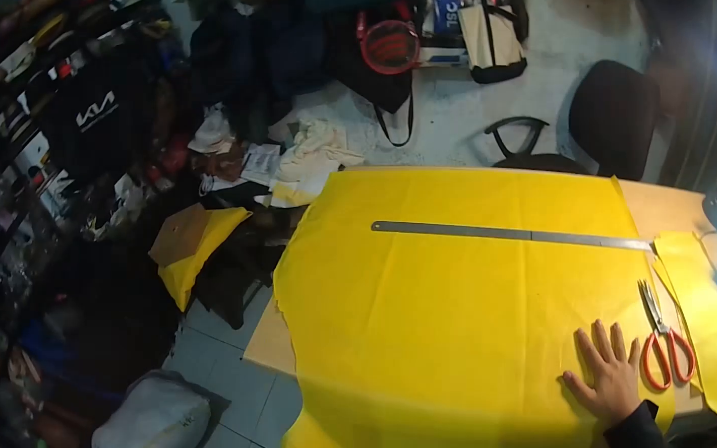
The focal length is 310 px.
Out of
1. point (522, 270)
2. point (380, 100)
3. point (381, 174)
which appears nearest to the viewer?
point (522, 270)

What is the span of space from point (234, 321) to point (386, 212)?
193.2 cm

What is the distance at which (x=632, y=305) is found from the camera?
1.167 ft

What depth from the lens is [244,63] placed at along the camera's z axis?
4.287ft

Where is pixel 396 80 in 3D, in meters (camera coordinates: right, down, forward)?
(0.139, -0.583, 1.152)

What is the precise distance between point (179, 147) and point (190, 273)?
77.5 centimetres

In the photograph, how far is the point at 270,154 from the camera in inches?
63.68

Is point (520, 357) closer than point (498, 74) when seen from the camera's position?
Yes

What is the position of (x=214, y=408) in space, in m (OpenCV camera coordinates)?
(-0.678, 0.807, 1.110)

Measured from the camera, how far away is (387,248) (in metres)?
0.61

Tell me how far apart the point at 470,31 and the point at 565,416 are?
1097 mm

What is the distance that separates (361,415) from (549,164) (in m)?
1.33

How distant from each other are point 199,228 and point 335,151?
0.78 metres

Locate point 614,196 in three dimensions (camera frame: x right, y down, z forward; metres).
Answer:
(0.571, -0.078, 0.520)

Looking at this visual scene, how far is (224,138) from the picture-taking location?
1.60m

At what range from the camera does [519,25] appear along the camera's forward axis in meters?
0.88

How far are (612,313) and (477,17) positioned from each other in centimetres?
98.5

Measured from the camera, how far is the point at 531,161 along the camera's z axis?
1237mm

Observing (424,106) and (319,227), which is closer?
(319,227)

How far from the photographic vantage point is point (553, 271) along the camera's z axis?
458 mm

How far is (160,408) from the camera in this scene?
0.93m

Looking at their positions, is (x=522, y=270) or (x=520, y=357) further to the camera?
(x=522, y=270)

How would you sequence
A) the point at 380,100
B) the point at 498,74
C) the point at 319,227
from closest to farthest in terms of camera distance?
the point at 319,227
the point at 498,74
the point at 380,100
